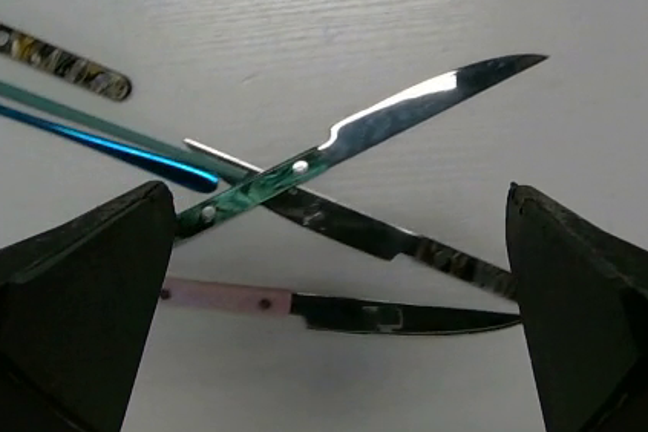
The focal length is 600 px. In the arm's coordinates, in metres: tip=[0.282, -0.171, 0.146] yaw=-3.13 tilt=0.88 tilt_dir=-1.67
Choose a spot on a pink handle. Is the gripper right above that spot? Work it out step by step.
Pink handle: pixel (229, 297)
Going straight down, the gripper lands at: (312, 161)
Offset right in the picture ≈ -0.039 m
Offset up in the picture ≈ -0.065 m
Picture right, in the arm's axes = (cos(yaw), sin(yaw)) = (cos(-3.13), sin(-3.13)) = (-1.000, -0.012)
Picture up, in the arm's axes = (-sin(yaw), cos(yaw)) = (0.012, -1.000)
Move = offset right × picture right + offset up × picture up = -0.039 × (-1.000, -0.012) + (-0.065) × (0.012, -1.000) = (0.038, 0.065) m
New position = tip + move = (0.282, -0.171) + (0.038, 0.065) = (0.320, -0.106) m
Distance to move = √(0.038² + 0.065²) = 0.075 m
Lined up (within 0.02 m)? 0.075 ≥ 0.02, so no
